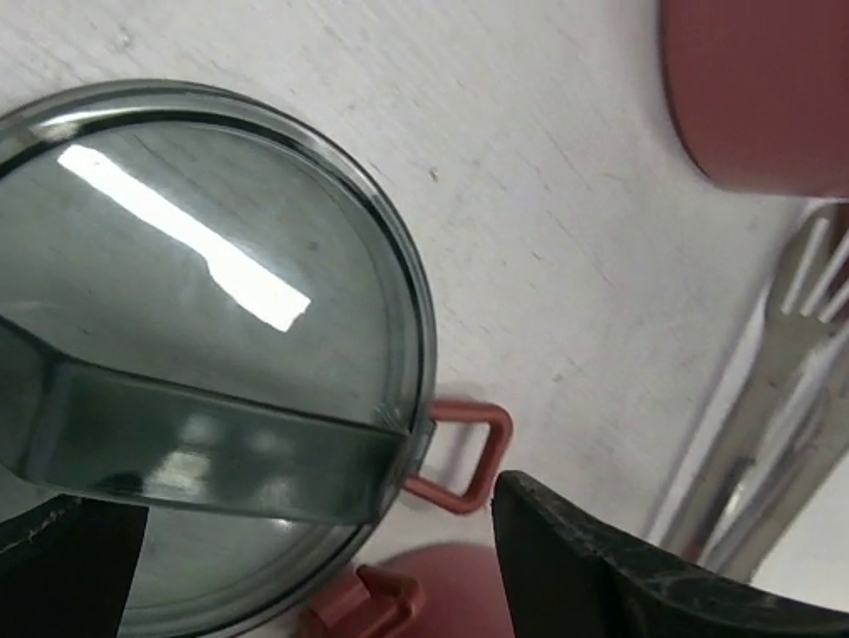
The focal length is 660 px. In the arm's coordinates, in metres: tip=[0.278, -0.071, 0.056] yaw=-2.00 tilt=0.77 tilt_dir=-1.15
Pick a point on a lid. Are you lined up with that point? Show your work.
Lid: at (148, 298)
Where the gripper would land if lowered straight down: (316, 483)
Error right in the picture ≈ -0.023 m
Error up in the picture ≈ 0.038 m
Picture right, in the arm's axes = (cos(yaw), sin(yaw)) = (cos(-2.00), sin(-2.00)) = (-0.416, -0.909)
Picture up, in the arm's axes = (-sin(yaw), cos(yaw)) = (0.909, -0.416)
Move = error right · picture right + error up · picture up = -0.023 · (-0.416, -0.909) + 0.038 · (0.909, -0.416) = (0.044, 0.005) m
Goal = tip + move = (0.278, -0.071) + (0.044, 0.005) = (0.322, -0.066) m
Distance to move = √(0.044² + 0.005²) = 0.044 m
Lined up (within 0.02 m)? 0.044 ≥ 0.02, so no
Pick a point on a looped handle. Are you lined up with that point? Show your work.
Looped handle: at (470, 412)
Where the gripper would land if lowered straight down: (316, 483)
Error right in the picture ≈ 0.077 m
Error up in the picture ≈ -0.008 m (as if seen from straight overhead; perspective puts the point's pixel above the landing spot)
Picture right, in the arm's axes = (cos(yaw), sin(yaw)) = (cos(-2.00), sin(-2.00)) = (-0.416, -0.909)
Picture up, in the arm's axes = (-sin(yaw), cos(yaw)) = (0.909, -0.416)
Move = error right · picture right + error up · picture up = 0.077 · (-0.416, -0.909) + (-0.008) · (0.909, -0.416) = (-0.039, -0.067) m
Goal = tip + move = (0.278, -0.071) + (-0.039, -0.067) = (0.239, -0.138) m
Distance to move = √((-0.039)² + (-0.067)²) = 0.078 m
Lined up (within 0.02 m)? 0.078 ≥ 0.02, so no
